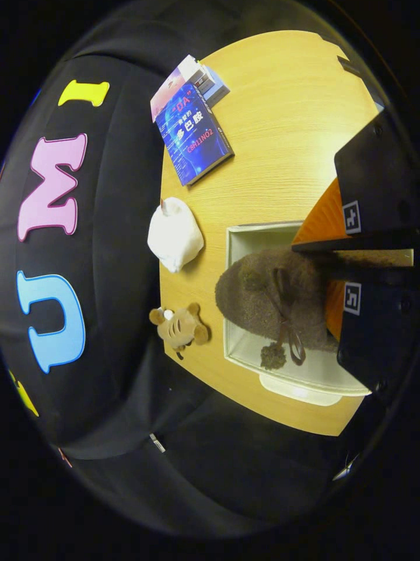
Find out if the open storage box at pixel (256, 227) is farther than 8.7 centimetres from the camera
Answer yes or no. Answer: yes
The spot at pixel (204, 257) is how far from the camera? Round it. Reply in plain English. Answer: I'd estimate 50 centimetres.
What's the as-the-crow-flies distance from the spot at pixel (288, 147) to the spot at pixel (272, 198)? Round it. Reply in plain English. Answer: I get 12 centimetres.
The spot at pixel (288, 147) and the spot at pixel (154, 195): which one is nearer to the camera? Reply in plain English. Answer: The spot at pixel (288, 147) is in front.
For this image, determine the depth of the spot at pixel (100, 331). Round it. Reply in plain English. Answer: Roughly 55 centimetres from the viewpoint.
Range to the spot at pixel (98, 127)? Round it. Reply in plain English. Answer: 39 centimetres, roughly.
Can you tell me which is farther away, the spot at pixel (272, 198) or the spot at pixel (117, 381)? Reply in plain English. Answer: The more distant is the spot at pixel (117, 381).
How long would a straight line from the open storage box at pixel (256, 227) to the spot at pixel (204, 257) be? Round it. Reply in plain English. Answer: Looks like 30 centimetres.
